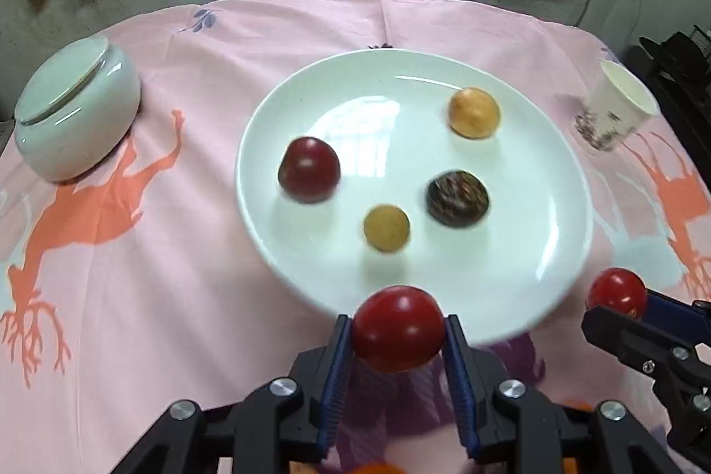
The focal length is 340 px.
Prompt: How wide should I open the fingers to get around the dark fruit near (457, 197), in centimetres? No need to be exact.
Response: 4 centimetres

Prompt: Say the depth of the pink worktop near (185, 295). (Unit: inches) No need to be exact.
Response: 7 inches

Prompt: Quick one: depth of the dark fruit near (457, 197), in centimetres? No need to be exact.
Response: 22 centimetres

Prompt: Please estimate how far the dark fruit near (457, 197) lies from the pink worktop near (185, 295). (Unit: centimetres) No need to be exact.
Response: 18 centimetres

